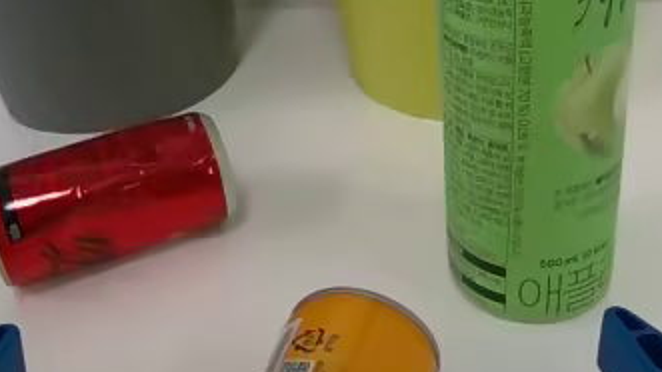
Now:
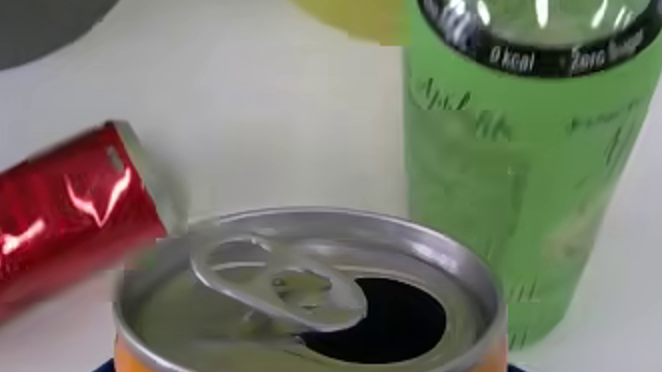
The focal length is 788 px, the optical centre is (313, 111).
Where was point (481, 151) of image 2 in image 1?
out of view
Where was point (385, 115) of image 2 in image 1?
[436, 164]
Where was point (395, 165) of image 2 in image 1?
[442, 196]
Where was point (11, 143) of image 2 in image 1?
hidden
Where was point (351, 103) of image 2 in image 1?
[406, 156]
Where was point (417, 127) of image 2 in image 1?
out of view
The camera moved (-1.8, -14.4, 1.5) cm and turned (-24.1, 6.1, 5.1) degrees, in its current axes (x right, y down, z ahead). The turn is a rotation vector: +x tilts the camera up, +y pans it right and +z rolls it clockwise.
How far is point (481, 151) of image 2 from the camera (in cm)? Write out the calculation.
In image 1: out of view, so can't triangulate
Depth ≈ 18.6 cm
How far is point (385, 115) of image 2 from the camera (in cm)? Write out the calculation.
In image 1: (436, 164)
Lens distortion: small
Corrected for the turn = (436, 164) rotated by (24.1, -6.1, -5.1) degrees = (344, -187)
Parallax in y = -187 − 115 = -302 px
Pixels from centre = -187 − 111 = -298 px
Depth = (focal length × move down − pixels from centre × move ahead) ÷ parallax = (788 × (-14.4) − (-298) × 1.5) ÷ (-302) = (-11347.2 − (-447)) ÷ (-302) = -10900.2 ÷ (-302) = 36.1 cm
